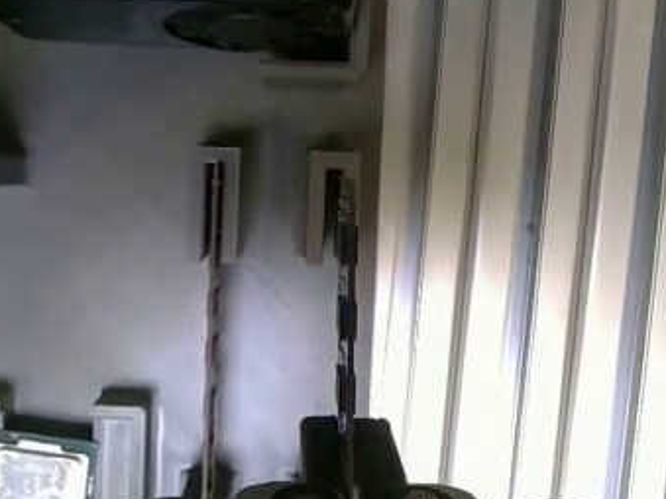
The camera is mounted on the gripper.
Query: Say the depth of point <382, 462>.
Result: 5.6 in
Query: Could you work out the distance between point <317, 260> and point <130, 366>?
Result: 2.8 in
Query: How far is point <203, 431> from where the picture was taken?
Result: 10.3 in
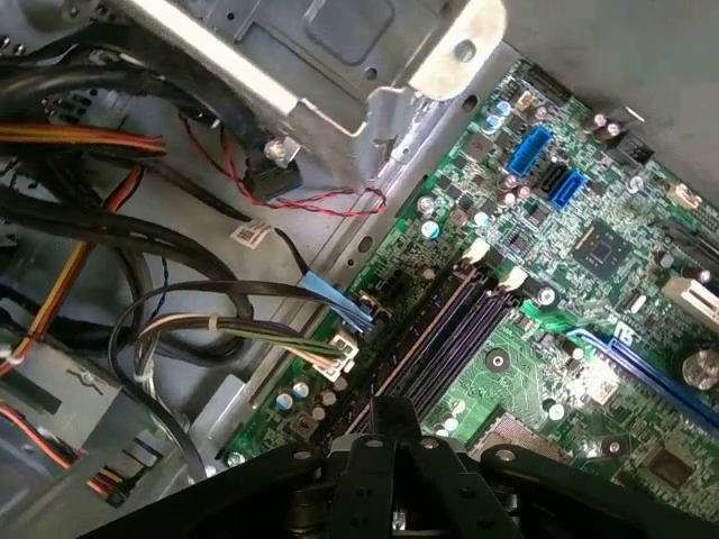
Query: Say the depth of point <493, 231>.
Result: 8.3 in
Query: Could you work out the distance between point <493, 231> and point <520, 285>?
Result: 1.2 in
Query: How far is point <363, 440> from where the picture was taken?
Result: 4.5 in
